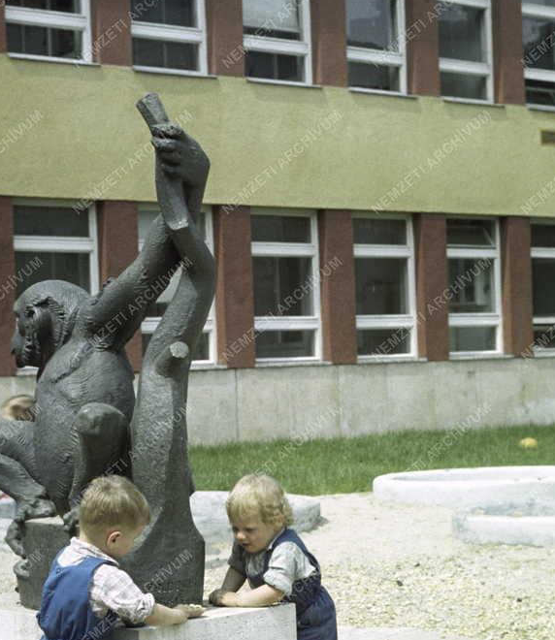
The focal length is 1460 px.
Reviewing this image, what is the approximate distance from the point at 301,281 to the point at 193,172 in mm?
15532

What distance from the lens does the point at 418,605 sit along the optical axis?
845 centimetres

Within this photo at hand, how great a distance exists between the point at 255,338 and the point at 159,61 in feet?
13.1

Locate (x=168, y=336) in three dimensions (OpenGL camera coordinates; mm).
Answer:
(-406, -60, -5426)

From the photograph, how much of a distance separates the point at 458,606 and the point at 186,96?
1226 cm

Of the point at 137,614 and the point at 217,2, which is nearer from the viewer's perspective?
the point at 137,614

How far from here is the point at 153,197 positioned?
62.1ft

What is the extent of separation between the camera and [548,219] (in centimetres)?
2400

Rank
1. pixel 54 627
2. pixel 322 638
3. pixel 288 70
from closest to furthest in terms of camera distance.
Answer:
1. pixel 54 627
2. pixel 322 638
3. pixel 288 70

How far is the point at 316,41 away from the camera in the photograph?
69.1ft

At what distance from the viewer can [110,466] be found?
5.42 m

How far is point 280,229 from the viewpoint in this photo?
68.1 feet

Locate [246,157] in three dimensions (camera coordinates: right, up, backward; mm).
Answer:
(-418, 2215, -19969)

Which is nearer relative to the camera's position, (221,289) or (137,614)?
(137,614)

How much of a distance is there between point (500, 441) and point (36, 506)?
47.2 ft

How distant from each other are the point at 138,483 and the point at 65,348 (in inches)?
27.9

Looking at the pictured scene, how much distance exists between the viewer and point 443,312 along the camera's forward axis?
72.9 ft

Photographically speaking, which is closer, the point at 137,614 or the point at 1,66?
the point at 137,614

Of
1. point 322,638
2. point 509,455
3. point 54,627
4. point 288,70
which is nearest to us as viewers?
point 54,627

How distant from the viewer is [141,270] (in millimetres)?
5624

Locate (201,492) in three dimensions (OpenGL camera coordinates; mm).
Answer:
(-659, -1490, -12568)

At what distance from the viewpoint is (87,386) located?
5607mm

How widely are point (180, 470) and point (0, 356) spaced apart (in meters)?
12.4
